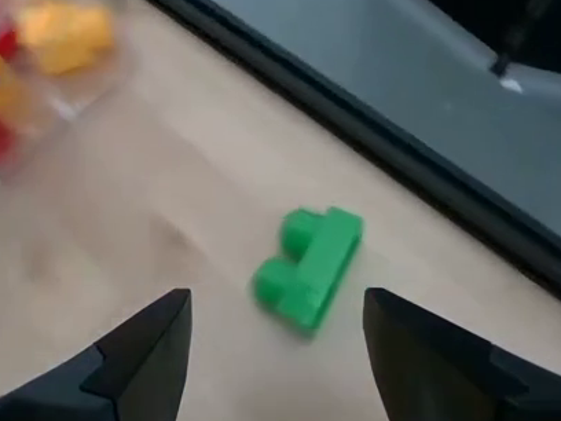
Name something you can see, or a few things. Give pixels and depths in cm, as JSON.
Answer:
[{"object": "green two-stud block", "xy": [308, 267], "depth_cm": 22.7}]

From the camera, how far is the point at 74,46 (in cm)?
29.9

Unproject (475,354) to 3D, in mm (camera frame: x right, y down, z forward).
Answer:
(31, 23, 73)

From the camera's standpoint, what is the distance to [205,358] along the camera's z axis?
23.9 centimetres

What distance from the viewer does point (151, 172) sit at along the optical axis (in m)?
0.286

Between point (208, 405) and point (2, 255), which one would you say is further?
point (2, 255)

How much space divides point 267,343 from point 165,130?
0.157 m

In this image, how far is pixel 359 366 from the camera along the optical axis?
0.782 feet

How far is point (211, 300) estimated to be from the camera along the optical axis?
9.93 inches

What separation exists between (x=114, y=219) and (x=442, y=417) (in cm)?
24.0

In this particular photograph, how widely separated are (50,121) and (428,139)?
256mm

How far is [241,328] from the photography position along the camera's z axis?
246mm

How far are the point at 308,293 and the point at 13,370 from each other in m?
0.174

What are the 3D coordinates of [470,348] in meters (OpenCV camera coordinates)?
(0.031, 0.023, 0.075)

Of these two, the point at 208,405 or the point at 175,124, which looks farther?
the point at 175,124

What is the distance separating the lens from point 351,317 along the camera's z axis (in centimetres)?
24.9

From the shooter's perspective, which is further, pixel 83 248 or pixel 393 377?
pixel 83 248

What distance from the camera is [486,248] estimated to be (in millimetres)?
265
